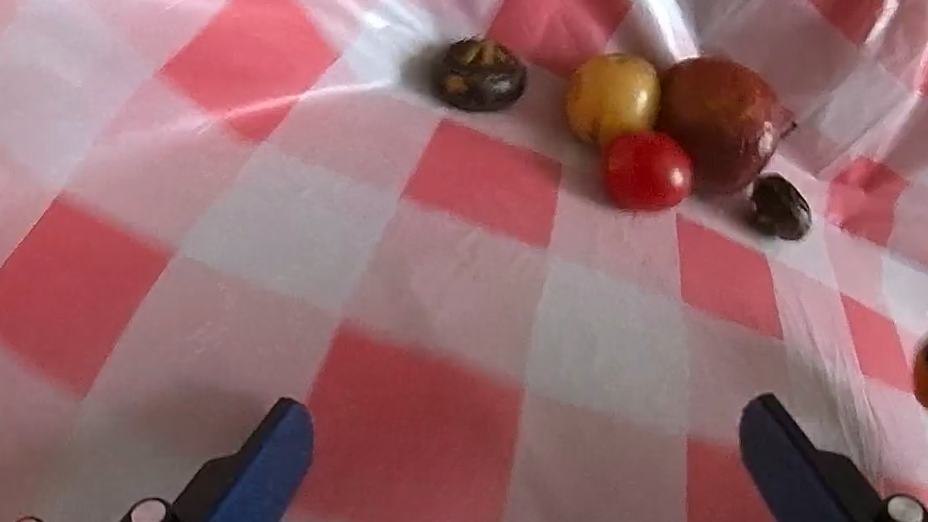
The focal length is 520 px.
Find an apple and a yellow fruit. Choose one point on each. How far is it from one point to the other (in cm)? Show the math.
Apple: at (720, 123), depth ~ 20.8 cm
Yellow fruit: at (612, 97), depth ~ 21.5 cm
Gap across the image ~ 4.8 cm
Depth gap = 21.5 - 20.8 = 0.7 cm
Straight-line distance = sqrt(gap across the image**2 + depth gap**2) = sqrt(4.8**2 + 0.7**2) = 4.9 cm
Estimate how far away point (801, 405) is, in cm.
18.5
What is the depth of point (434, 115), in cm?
21.5
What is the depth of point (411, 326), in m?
0.148
